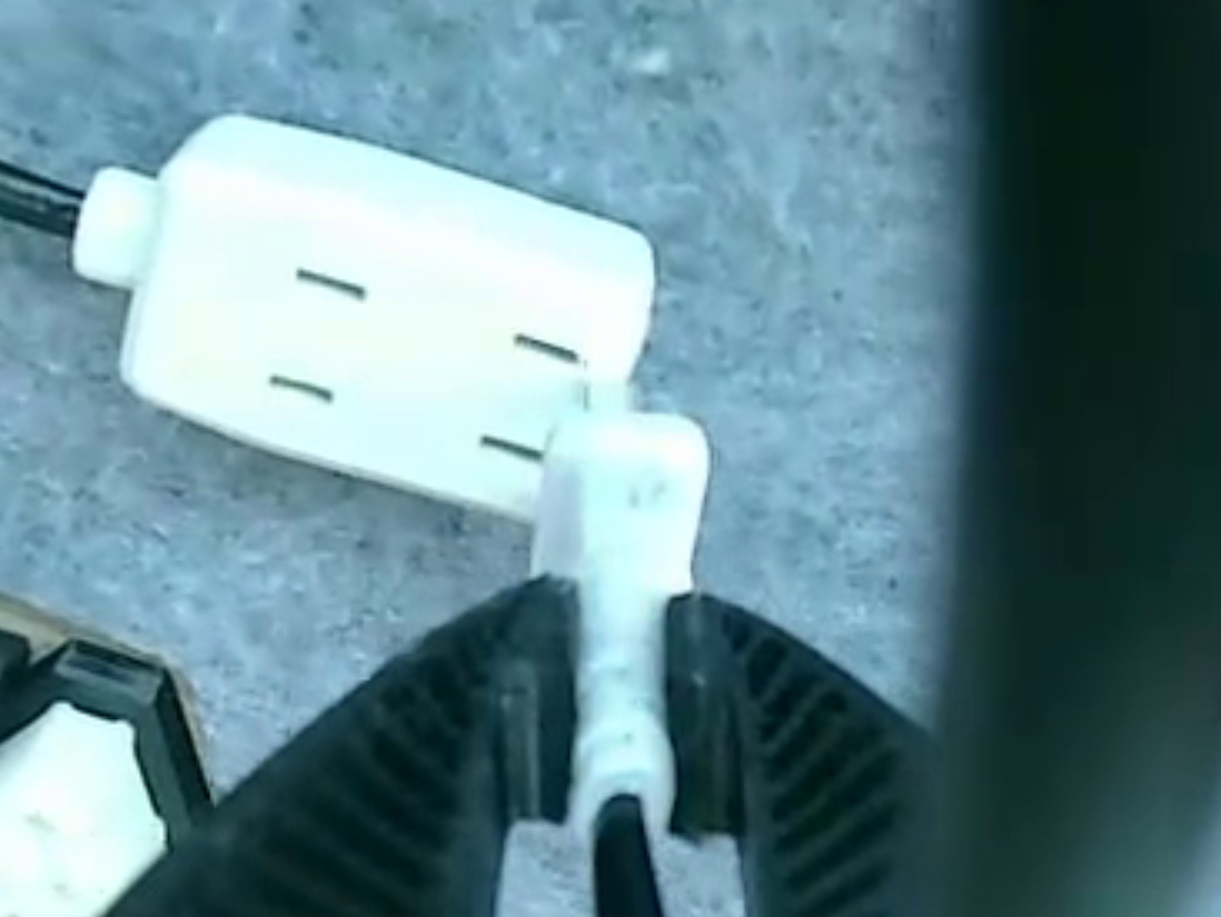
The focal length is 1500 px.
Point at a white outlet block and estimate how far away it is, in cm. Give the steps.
Pixel: (371, 335)
Edges: (78, 219), (624, 395)
Size in pixels = √((624 − 78)² + (395 − 219)²) = 574 px
Physical size ≈ 5.7 cm
Distance = focal length × physical size / size in pixels = 1500 × 5.7 / 574 = 14.9 cm
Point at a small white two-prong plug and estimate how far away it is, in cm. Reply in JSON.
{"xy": [625, 501], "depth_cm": 13.8}
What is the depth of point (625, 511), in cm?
13.7
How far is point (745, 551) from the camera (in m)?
0.182
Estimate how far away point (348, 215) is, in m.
0.145
